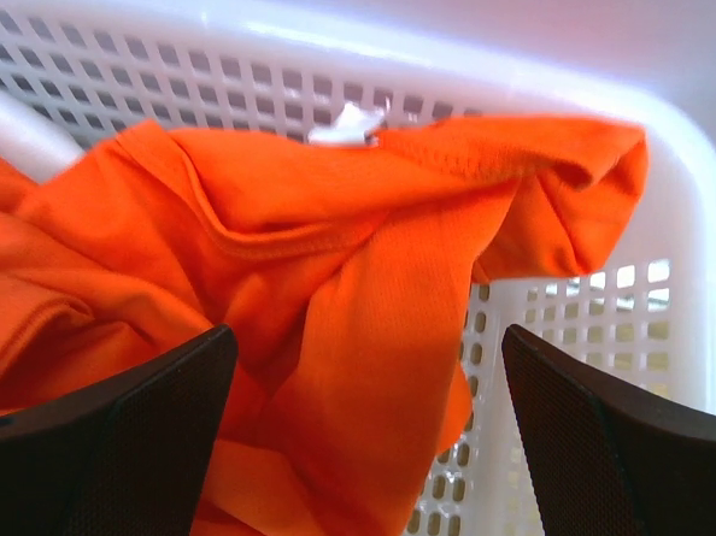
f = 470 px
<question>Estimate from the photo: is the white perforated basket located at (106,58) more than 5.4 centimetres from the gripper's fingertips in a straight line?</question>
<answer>yes</answer>
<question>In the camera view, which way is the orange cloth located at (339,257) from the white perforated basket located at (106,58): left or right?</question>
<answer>right</answer>
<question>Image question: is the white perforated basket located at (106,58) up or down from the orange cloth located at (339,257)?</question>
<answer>up</answer>
